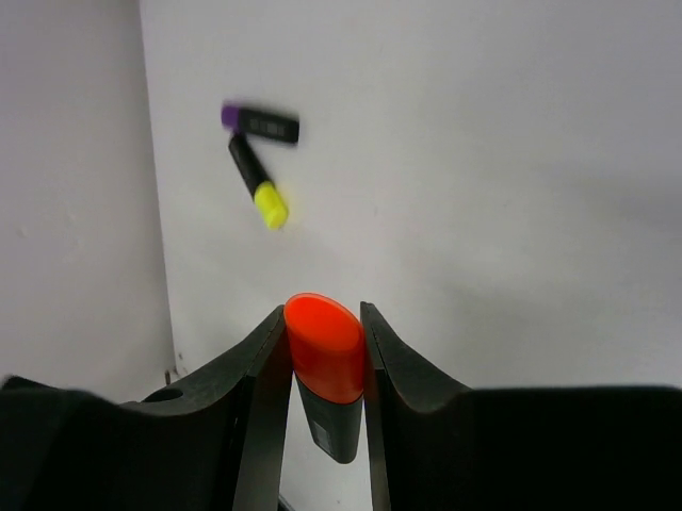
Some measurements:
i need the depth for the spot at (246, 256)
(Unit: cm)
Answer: 44.6 cm
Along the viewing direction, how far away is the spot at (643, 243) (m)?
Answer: 0.175 m
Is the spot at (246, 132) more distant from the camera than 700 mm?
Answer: No
